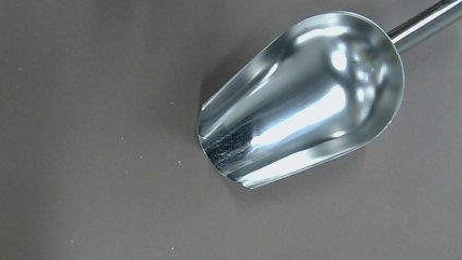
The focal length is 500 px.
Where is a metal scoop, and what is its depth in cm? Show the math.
Position in the image: (320, 92)
Opposite edges: (318, 15), (393, 115)
Size in pixels = √((393 − 318)² + (115 − 15)²) = 125 px
Physical size ≈ 8.7 cm
Depth = focal length × physical size / size in pixels = 500 × 8.7 / 125 = 34.8 cm
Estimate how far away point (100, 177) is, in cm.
35.4
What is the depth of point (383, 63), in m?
0.35
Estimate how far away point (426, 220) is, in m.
0.40
